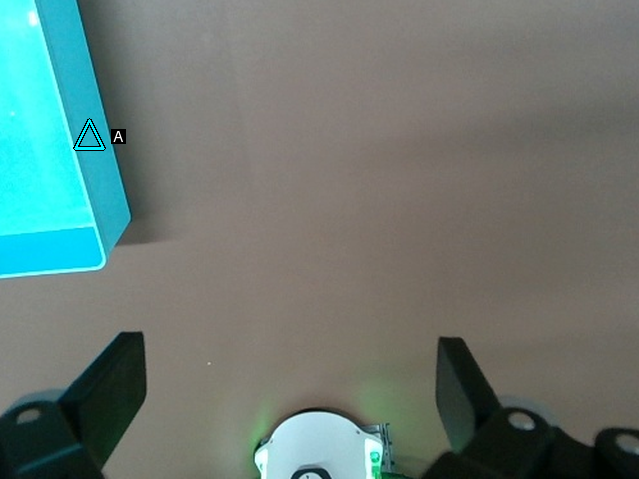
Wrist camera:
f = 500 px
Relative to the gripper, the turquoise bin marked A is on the left.
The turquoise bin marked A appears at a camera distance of 52.8 cm.
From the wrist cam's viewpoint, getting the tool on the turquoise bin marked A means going up.
